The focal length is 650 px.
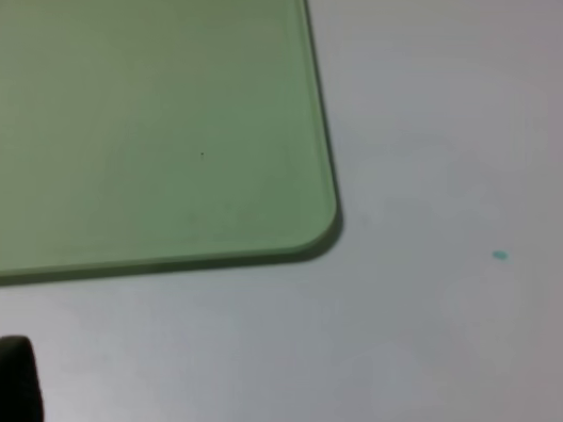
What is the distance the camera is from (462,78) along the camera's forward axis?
48.7 centimetres

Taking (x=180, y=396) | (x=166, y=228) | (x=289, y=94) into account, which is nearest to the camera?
(x=180, y=396)

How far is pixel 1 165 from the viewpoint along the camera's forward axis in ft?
1.438

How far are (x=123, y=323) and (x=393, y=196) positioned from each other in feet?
0.622

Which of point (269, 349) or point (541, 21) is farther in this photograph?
point (541, 21)

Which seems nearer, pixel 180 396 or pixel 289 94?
pixel 180 396

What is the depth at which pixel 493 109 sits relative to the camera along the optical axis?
1.541 feet

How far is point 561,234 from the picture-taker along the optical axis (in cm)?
41.2

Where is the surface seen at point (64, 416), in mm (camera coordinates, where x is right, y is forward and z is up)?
(-116, 349, -110)

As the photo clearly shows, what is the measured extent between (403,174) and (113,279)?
201 mm

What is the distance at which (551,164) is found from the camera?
44.3cm

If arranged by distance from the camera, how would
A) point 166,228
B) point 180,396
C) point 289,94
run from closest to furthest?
point 180,396, point 166,228, point 289,94

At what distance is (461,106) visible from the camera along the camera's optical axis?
472 millimetres

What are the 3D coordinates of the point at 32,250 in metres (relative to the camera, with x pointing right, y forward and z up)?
(-0.154, 0.402, -0.025)

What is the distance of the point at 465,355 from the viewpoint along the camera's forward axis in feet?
1.210

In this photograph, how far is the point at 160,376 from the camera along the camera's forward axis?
0.361m

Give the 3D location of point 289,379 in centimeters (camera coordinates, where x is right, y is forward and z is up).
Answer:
(0.4, 36.0, -9.4)

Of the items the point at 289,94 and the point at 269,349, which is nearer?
the point at 269,349

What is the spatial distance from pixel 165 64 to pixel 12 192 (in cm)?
14.8

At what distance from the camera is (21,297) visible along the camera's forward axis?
0.388 m

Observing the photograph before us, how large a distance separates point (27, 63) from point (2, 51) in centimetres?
2.4

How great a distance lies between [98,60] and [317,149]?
18.4cm

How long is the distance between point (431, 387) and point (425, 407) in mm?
12
